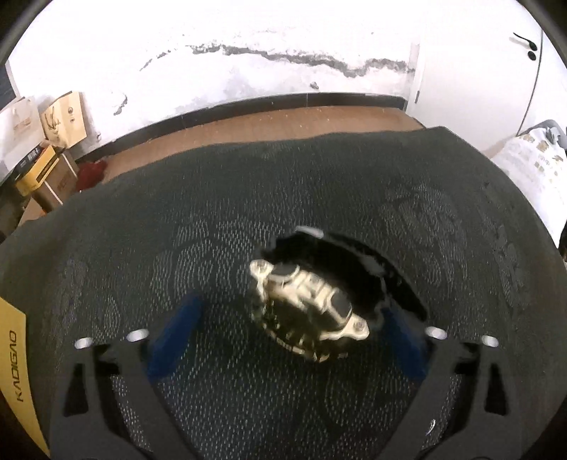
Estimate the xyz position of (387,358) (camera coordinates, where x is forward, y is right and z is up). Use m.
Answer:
(0.092, 0.055, -0.070)

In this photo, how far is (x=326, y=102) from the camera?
49.61 inches

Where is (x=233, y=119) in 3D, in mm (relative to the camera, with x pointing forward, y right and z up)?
(1203, -318, 687)

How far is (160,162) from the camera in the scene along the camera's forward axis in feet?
0.658

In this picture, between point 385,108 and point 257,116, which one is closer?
point 257,116

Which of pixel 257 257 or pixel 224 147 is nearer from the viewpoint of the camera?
pixel 257 257

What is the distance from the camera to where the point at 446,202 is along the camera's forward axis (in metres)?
0.159

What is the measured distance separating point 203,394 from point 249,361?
33 mm

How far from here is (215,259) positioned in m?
0.131

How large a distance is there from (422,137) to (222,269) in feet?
0.955

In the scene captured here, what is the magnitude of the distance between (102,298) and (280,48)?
1.363m

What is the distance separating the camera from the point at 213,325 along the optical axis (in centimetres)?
10.6

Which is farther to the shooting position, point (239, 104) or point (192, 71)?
point (239, 104)

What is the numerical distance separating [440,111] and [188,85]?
1596 millimetres

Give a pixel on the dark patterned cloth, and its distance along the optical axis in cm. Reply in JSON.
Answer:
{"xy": [212, 230], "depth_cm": 14.4}

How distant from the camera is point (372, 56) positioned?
1016mm

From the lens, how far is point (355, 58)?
1.028 metres

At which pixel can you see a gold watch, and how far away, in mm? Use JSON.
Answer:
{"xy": [304, 308], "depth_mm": 72}

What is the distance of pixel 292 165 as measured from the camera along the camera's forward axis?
0.184 m
